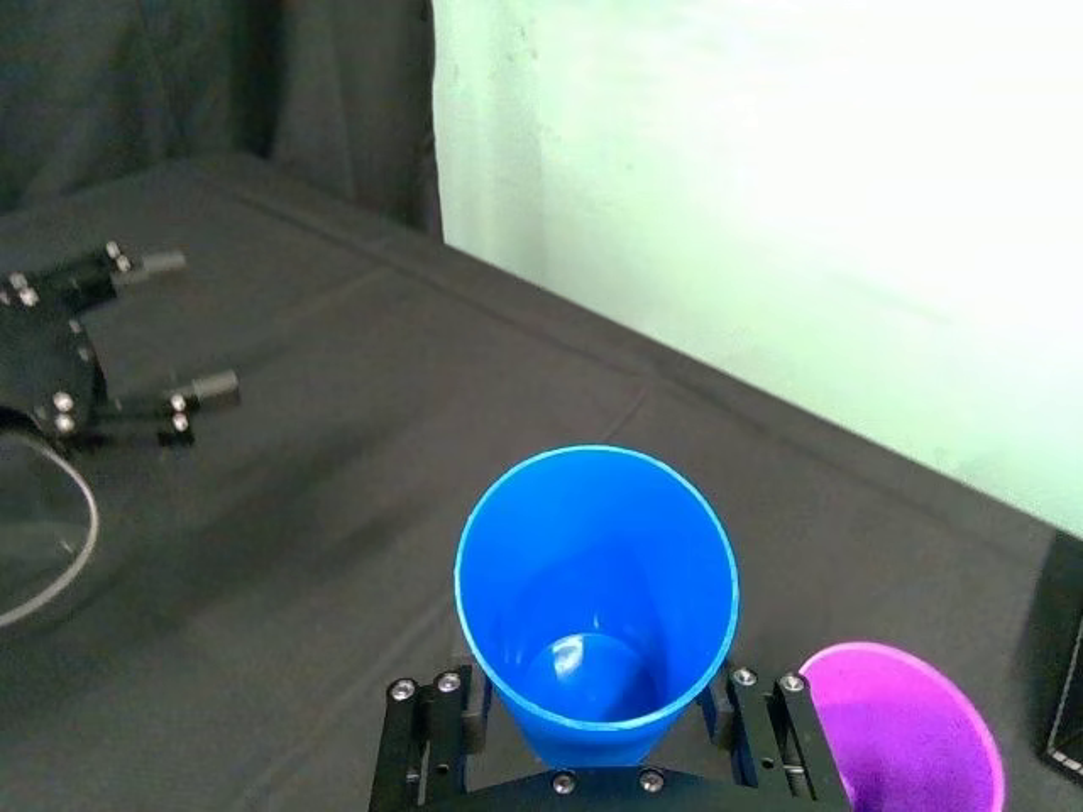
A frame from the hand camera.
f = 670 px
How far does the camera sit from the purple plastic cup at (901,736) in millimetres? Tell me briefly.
About 237 mm.
